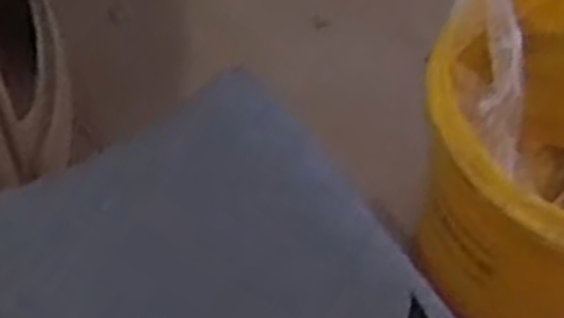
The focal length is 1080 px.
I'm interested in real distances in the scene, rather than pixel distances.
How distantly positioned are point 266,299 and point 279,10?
3.183 feet

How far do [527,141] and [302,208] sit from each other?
484 millimetres

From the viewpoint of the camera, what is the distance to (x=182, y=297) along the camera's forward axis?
0.572 meters

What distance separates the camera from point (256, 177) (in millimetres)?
603

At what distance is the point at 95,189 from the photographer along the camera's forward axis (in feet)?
1.977

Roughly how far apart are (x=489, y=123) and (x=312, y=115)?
0.941 meters

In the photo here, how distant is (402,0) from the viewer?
1.478 metres

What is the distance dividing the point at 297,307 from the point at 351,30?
0.987 m

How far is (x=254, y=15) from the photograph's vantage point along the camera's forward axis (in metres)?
1.518

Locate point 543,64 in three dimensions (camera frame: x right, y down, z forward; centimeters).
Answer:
(22.4, -8.0, 91.7)

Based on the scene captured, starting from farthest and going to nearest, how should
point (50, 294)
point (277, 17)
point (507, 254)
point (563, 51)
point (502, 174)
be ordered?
point (277, 17), point (563, 51), point (507, 254), point (502, 174), point (50, 294)

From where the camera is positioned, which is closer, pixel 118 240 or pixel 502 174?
pixel 118 240

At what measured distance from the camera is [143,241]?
58.8cm

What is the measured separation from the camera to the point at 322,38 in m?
1.528

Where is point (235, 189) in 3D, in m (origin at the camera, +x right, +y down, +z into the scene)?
(-0.026, 0.017, 0.599)

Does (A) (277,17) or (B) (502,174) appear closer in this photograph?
(B) (502,174)

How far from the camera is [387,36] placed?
1.533 meters

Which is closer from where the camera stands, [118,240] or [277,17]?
[118,240]

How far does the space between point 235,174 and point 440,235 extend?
284mm

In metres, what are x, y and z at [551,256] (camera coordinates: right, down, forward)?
(0.183, 0.066, 0.731)

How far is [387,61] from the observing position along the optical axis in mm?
1573

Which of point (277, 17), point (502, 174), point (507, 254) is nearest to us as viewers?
point (502, 174)
